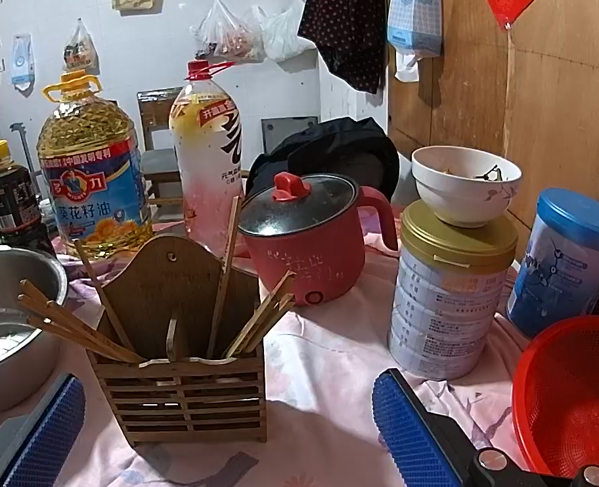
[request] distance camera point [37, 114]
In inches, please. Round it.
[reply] ~87 in
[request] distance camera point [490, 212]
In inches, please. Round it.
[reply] ~14 in
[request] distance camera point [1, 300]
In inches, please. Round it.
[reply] ~18 in
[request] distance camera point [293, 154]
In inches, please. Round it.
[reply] ~33 in
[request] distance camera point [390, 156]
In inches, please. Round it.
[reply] ~37 in
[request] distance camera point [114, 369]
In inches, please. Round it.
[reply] ~11 in
